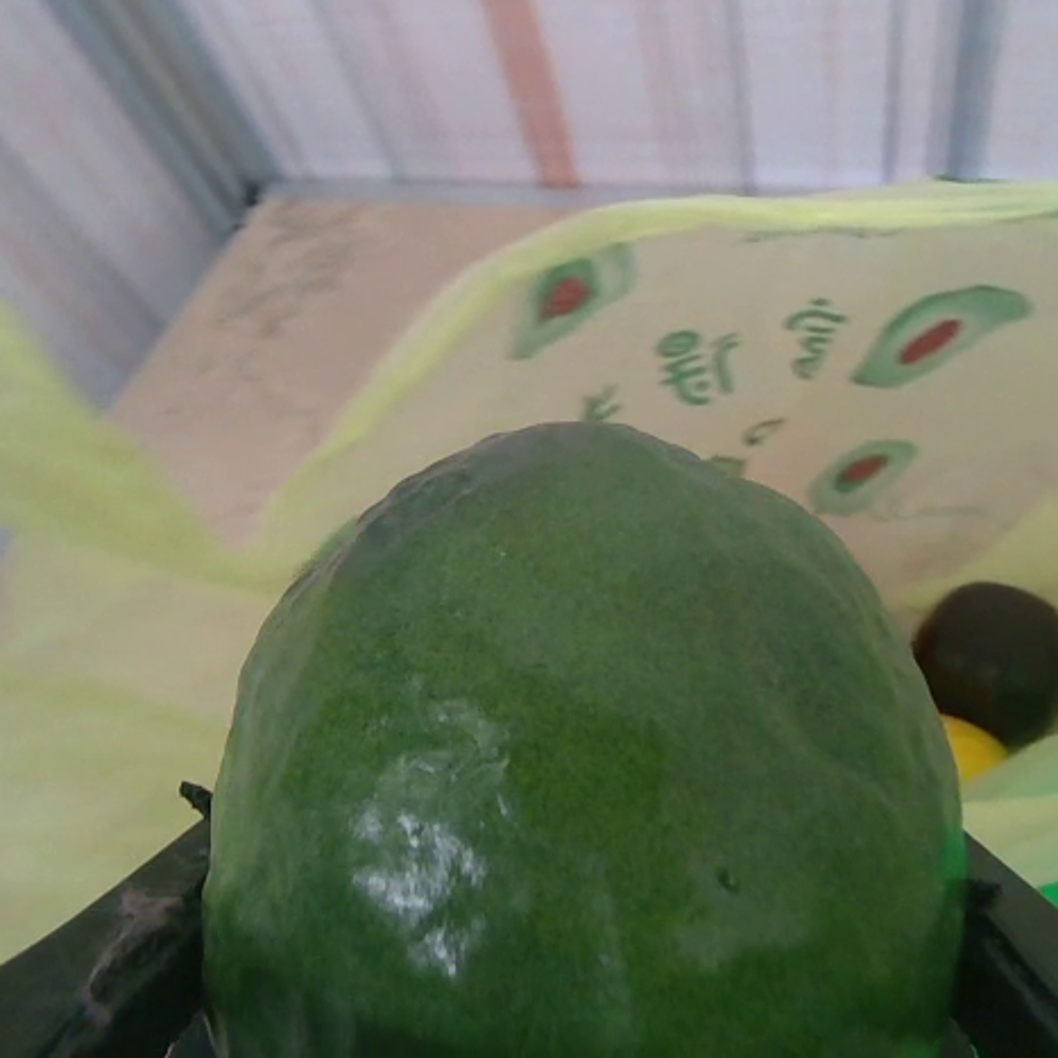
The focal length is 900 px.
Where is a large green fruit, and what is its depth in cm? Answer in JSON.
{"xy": [585, 741], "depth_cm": 6.1}
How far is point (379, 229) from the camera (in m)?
0.644
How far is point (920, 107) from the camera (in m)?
0.505
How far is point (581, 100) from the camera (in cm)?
58.2
